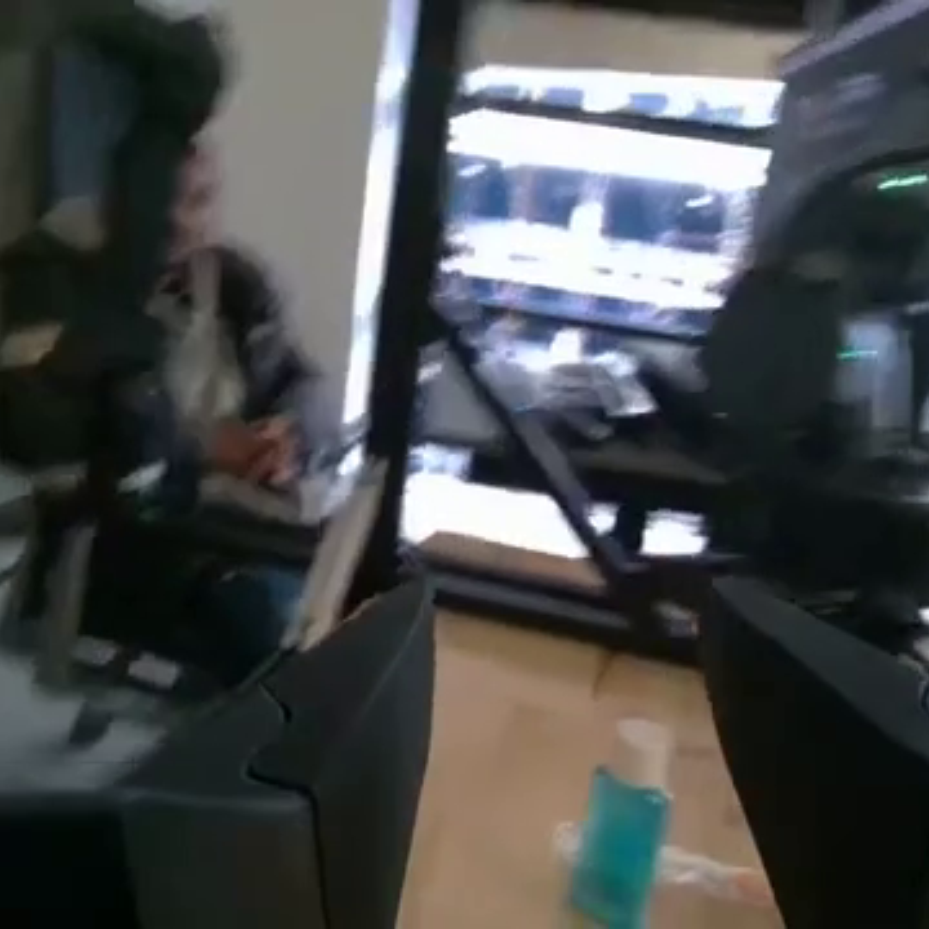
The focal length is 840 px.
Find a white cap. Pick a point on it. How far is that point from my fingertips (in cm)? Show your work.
Where the fingertips would meet: at (582, 605), depth ≈ 10.9 cm
White cap: at (643, 749), depth ≈ 34.8 cm
Ahead = object depth − fingertip depth = 34.8 − 10.9 = 23.9 cm
Right of the fingertips ≈ 4.9 cm
Down from the fingertips ≈ 10.1 cm
Total distance = √(ahead² + right² + down²) = √(23.9² + 4.9² + 10.1²) = 26.4 cm
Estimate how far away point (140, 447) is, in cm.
69.6
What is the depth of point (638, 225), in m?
3.294
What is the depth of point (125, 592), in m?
1.185
